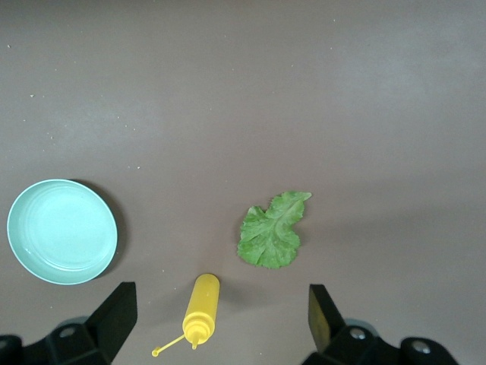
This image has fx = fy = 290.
Is the yellow squeeze bottle inside 160 mm of the manipulator's finger tips? (yes/no) Answer: no
From the tips of the fingers, how far forward along the approach axis is the green lettuce leaf, in millimeters? Answer: 373
How far to the left or right of where the gripper is pointing is the green lettuce leaf, in millimeters? Use signs: + is right. Answer: +59
